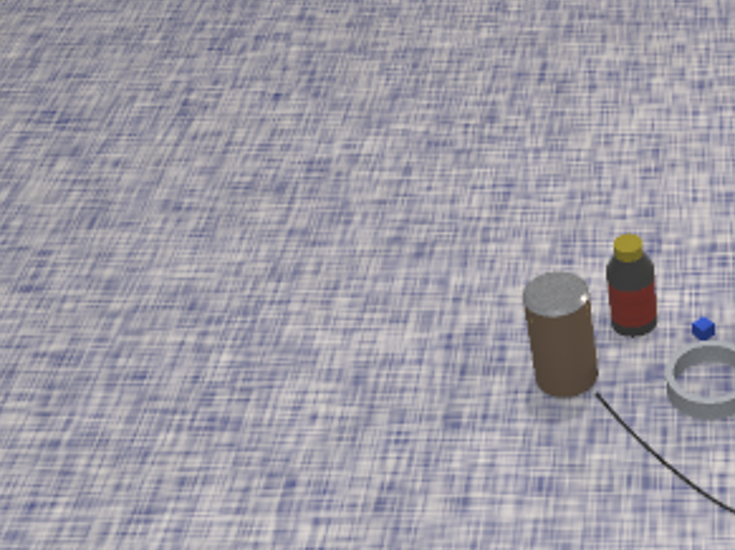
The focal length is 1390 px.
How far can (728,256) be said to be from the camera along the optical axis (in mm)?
1540

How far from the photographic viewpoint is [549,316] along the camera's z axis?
1346mm

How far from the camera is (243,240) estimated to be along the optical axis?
1720mm

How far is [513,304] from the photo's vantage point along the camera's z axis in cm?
154.6

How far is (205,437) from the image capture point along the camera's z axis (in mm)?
1478

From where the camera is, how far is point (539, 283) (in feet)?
4.52

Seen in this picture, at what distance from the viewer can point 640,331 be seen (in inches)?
57.64

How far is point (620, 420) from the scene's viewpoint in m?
1.38
